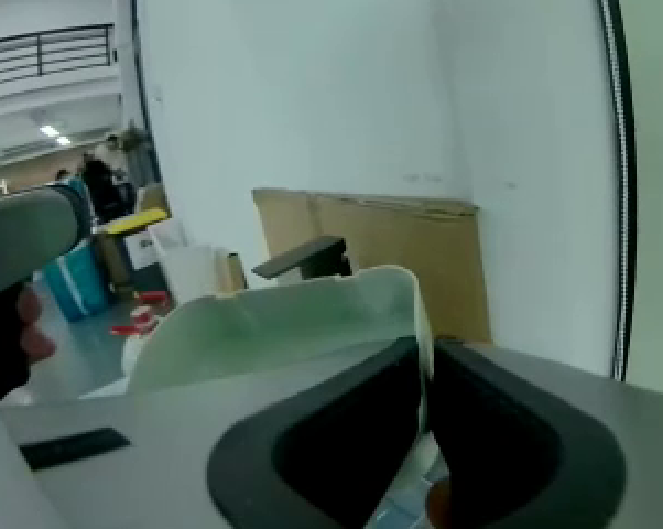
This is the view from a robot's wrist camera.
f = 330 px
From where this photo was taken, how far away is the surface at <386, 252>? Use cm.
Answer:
42 centimeters
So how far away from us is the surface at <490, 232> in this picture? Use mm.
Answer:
290 millimeters
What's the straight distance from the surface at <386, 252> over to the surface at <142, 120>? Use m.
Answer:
5.06 meters
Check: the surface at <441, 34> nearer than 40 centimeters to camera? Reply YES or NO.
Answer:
YES
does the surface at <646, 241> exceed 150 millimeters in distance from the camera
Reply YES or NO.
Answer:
YES
